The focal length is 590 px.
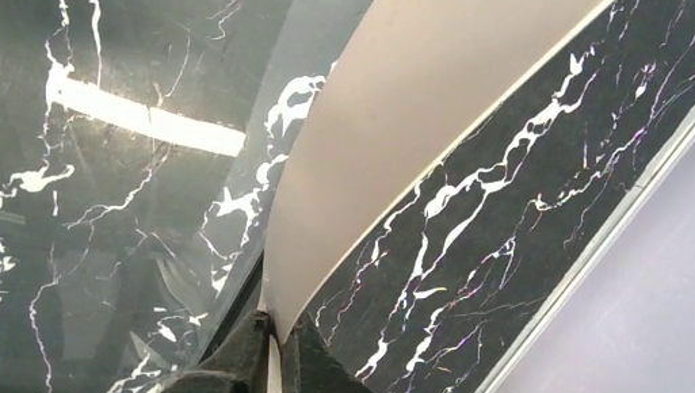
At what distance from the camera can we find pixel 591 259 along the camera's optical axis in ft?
1.413

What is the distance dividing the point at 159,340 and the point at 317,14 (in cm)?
16.9

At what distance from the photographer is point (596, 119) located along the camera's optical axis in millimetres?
341

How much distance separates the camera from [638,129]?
362 mm

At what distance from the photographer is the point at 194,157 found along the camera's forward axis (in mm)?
241

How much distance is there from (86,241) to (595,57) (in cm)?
26.3

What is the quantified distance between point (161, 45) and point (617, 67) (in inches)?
9.33

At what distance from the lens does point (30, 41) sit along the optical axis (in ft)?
0.634

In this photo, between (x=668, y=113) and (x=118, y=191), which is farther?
(x=668, y=113)

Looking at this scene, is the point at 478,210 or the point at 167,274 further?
the point at 478,210

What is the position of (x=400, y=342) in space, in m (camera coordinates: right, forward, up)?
(0.033, 0.366, -0.092)

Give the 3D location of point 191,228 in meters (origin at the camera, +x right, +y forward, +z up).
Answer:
(-0.069, 0.257, -0.014)

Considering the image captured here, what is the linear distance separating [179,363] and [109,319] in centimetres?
4.9

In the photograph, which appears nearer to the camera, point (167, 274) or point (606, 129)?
point (167, 274)

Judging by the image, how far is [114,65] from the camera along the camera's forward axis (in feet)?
0.687

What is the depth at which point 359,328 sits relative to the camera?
0.342m

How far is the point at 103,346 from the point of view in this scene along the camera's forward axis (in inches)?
10.49
